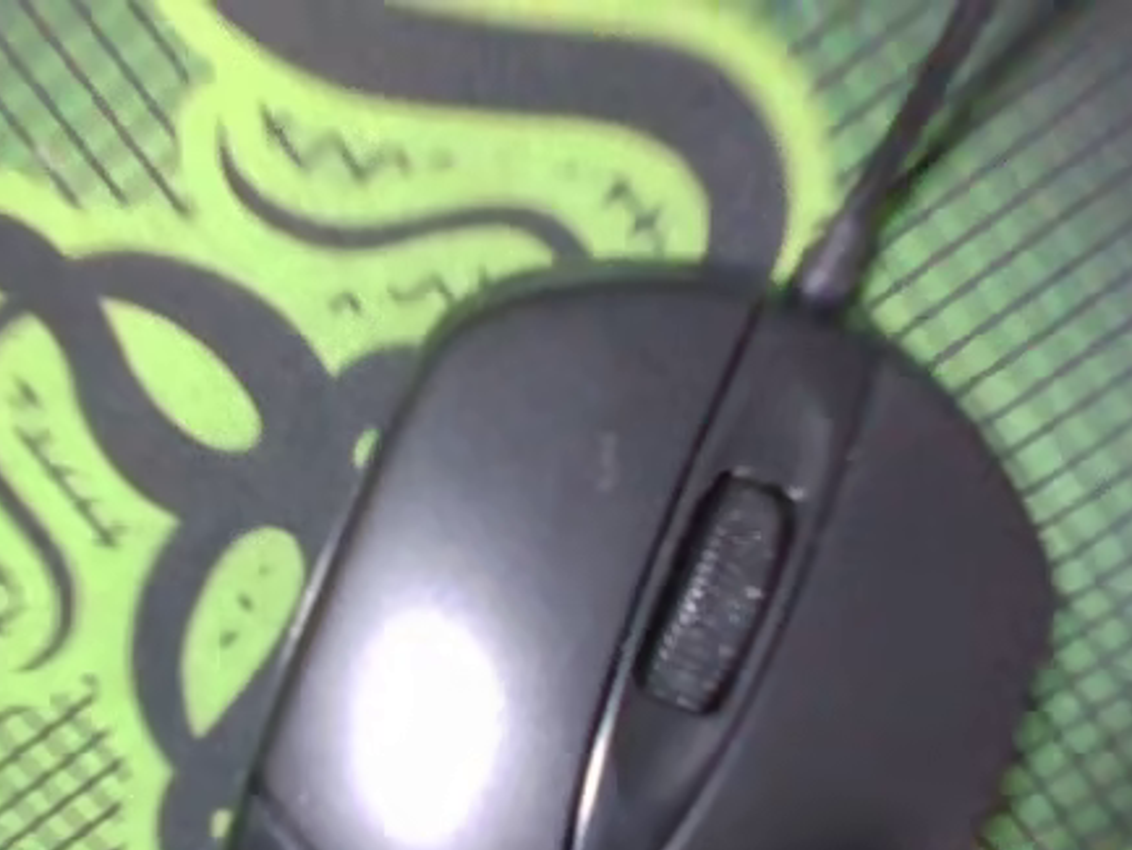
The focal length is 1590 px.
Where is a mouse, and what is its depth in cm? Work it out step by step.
Pixel: (665, 647)
Edges: (291, 629), (974, 836)
Apparent size = √((974 − 291)² + (836 − 629)²) = 714 px
Physical size ≈ 5.8 cm
Depth = focal length × physical size ÷ apparent size = 1590 × 5.8 ÷ 714 = 12.9 cm
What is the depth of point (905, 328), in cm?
14.2
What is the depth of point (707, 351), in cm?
12.2
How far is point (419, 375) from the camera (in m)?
0.13
